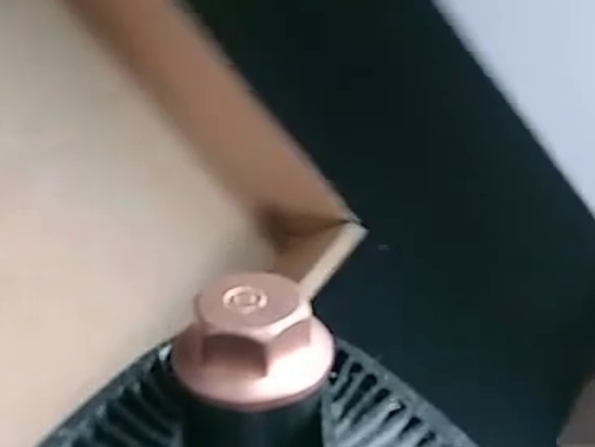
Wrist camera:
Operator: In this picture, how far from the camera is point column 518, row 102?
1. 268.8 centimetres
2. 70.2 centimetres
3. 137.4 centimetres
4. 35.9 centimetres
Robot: 4
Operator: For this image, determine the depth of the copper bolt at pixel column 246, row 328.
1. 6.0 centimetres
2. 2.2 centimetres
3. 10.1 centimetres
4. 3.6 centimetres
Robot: 3
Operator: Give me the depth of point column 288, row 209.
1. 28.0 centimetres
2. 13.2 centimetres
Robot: 1
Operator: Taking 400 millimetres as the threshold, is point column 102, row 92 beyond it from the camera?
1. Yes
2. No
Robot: 2
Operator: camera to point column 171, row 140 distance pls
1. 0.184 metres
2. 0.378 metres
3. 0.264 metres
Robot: 3
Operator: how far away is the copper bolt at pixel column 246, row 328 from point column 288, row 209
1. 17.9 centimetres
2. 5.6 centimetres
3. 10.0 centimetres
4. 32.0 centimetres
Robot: 1
